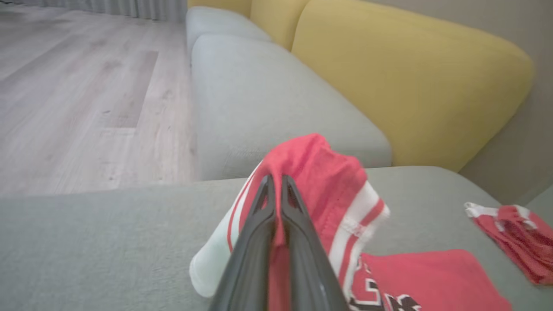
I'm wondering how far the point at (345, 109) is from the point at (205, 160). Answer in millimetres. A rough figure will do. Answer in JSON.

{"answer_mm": 499}

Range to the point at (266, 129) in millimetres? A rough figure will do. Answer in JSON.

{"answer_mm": 524}

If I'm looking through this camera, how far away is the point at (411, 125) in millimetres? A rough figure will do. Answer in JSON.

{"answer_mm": 651}

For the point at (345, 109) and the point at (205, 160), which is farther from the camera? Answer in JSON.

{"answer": "point at (345, 109)"}

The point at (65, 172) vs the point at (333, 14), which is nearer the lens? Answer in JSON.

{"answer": "point at (65, 172)"}

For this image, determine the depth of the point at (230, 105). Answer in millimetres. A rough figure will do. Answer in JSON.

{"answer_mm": 581}

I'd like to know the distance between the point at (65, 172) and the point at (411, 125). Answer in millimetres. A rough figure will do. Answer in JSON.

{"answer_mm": 1173}

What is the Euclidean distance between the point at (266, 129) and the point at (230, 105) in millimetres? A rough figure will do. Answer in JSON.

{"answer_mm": 139}

